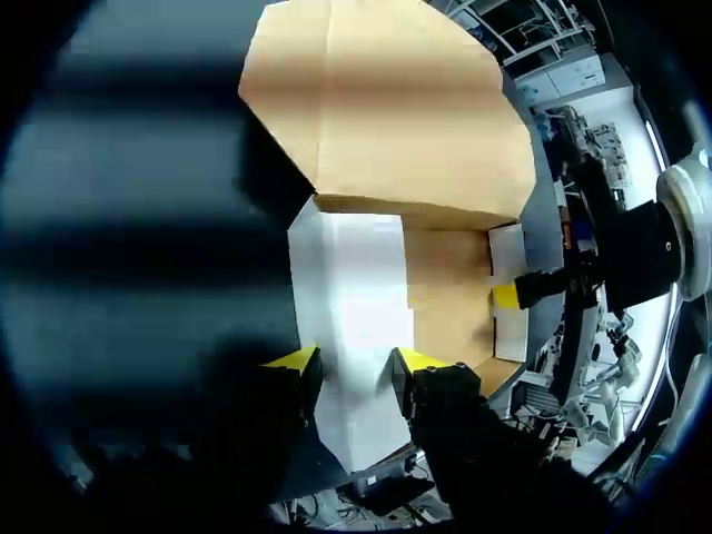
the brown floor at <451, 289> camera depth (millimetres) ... 174
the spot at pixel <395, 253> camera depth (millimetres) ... 106
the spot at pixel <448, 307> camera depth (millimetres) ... 172
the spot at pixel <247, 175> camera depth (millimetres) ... 111
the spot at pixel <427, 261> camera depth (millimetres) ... 163
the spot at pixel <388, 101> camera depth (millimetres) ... 91
